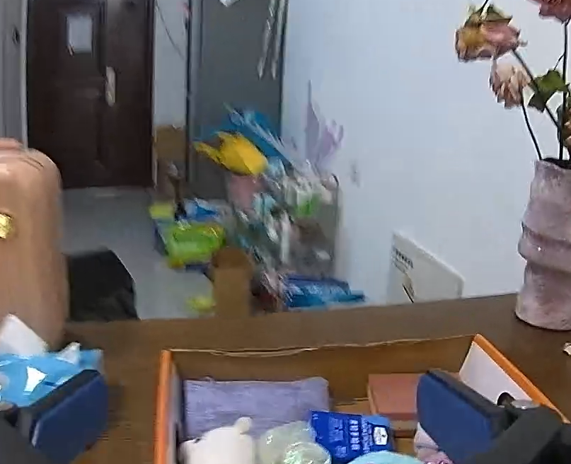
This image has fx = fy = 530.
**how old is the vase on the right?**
Can't tell the vase's age from a photo.

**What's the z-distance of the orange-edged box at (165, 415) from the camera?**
0.38 m

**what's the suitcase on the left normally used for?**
Carrying clothes and belongings when travelling

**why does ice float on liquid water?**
Ice is less dense than liquid water because its molecules sit in a more open structure.

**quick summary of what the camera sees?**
An open box of assorted items sits on a brown table between two dark gripper pads, with a suitcase, a vase of flowers, a cluttered pile and a door around it.

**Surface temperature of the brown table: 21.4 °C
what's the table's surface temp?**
21.4 °C

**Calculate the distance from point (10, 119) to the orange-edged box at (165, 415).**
4.30 m

